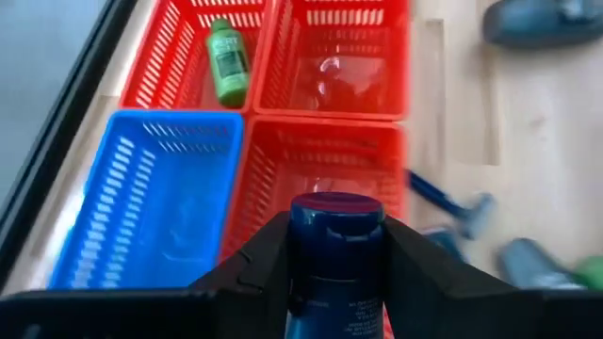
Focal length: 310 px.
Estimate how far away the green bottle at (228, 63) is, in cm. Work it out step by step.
Actual size: about 3.4 cm
Edges: (211, 67), (247, 59)
Apparent size = sqrt((247 - 211)^2 + (67 - 59)^2) = 37 px
Depth = focal length * actual size / apparent size = 310 * 3.4 / 37 = 28.5 cm
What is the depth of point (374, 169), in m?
0.251
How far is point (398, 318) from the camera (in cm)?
8.1
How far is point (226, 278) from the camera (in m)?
0.062
